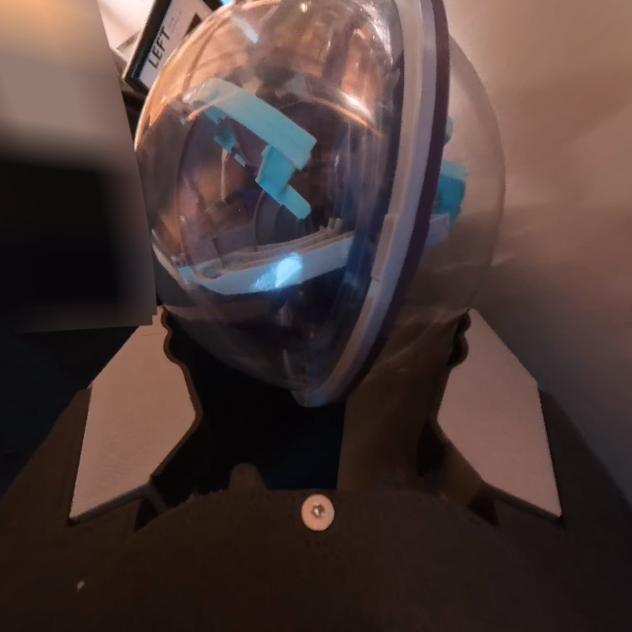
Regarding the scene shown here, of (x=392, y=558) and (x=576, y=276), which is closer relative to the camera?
(x=392, y=558)

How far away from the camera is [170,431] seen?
67 mm

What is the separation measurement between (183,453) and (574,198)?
0.636 feet

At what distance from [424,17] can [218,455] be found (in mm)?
324

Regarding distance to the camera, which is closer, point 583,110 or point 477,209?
point 477,209

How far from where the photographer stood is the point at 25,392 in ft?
0.718

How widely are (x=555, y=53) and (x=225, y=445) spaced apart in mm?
405

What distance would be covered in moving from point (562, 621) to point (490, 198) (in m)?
0.102

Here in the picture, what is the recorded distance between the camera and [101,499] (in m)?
0.054

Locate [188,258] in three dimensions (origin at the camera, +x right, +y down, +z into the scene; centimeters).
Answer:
(-4.0, -1.8, 8.8)

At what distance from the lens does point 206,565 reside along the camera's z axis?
0.140ft

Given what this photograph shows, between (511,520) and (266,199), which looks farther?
(266,199)

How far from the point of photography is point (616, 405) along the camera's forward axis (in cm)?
9.4

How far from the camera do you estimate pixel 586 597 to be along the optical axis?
43 millimetres

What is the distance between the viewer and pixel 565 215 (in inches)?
5.33

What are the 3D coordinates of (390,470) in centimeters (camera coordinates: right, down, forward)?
(3.8, 7.9, 14.0)

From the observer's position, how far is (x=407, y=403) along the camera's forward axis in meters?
0.150

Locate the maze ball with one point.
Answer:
(290,170)
